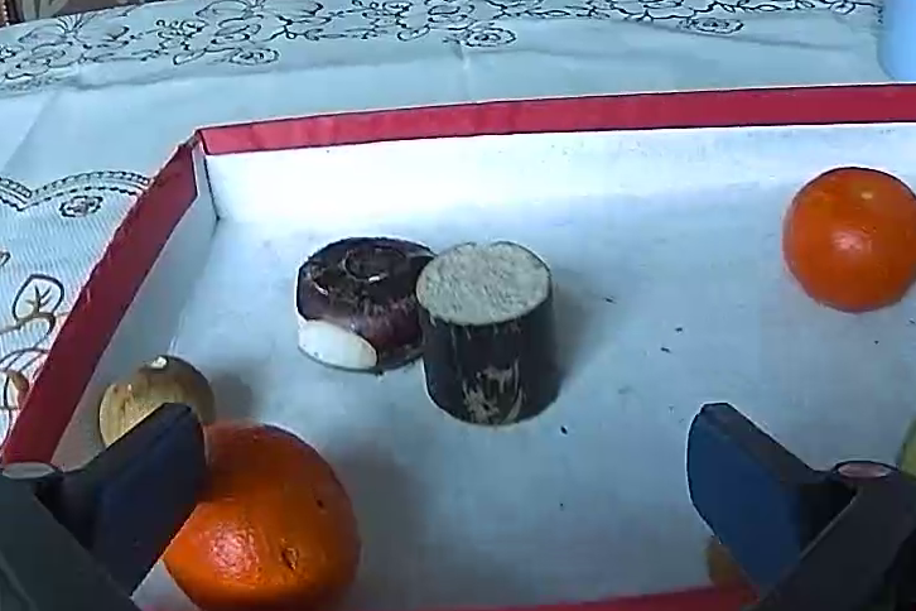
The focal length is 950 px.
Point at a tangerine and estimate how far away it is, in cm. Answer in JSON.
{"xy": [856, 237], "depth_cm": 24.0}
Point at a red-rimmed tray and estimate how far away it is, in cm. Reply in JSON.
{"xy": [584, 107], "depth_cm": 31.5}
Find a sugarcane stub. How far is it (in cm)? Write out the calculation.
Location: (490, 332)
Opposite edges: (480, 243), (492, 426)
Apparent size = √((492 - 480)² + (426 - 243)²) = 183 px
Actual size ≈ 4.5 cm
Distance from the camera = focal length × actual size / apparent size = 950 × 4.5 / 183 = 23.4 cm
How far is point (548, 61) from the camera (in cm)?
44.1
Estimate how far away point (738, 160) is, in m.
0.31
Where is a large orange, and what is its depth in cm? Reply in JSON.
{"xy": [269, 528], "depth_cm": 15.6}
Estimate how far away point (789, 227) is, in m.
0.26
